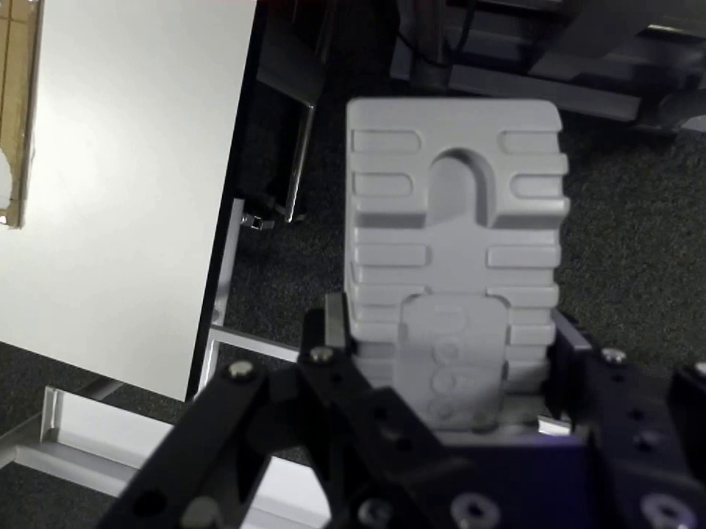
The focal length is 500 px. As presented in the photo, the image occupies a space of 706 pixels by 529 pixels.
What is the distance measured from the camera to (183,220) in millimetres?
444

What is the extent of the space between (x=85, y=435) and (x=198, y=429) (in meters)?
0.59

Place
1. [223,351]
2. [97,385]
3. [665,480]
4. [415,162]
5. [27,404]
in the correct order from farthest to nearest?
1. [27,404]
2. [223,351]
3. [97,385]
4. [415,162]
5. [665,480]

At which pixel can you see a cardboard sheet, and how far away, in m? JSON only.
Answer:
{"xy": [11, 111], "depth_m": 0.448}

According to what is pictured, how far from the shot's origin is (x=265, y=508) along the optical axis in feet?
1.86

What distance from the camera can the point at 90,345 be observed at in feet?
1.59

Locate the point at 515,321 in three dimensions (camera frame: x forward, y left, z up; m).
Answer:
(0.139, -0.045, -0.016)

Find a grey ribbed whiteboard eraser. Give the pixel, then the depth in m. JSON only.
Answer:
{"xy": [456, 261], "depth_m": 0.137}

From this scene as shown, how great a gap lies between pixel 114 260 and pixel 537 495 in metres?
0.46

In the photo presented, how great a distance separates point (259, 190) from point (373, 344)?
1087 mm

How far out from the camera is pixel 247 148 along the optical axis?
1.17m

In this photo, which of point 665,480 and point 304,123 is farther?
point 304,123

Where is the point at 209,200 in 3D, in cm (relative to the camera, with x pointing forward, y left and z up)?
(43.6, 12.5, 5.6)

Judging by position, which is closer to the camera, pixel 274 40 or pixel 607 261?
pixel 274 40

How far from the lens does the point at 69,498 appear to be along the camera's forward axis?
1.46 metres

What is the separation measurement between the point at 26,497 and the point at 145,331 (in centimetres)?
143.6

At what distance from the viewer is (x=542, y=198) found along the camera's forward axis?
13.2 cm

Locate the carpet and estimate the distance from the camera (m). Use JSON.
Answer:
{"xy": [654, 242], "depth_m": 1.082}

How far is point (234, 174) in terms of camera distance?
436 mm

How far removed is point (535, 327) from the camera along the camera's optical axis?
0.456 ft
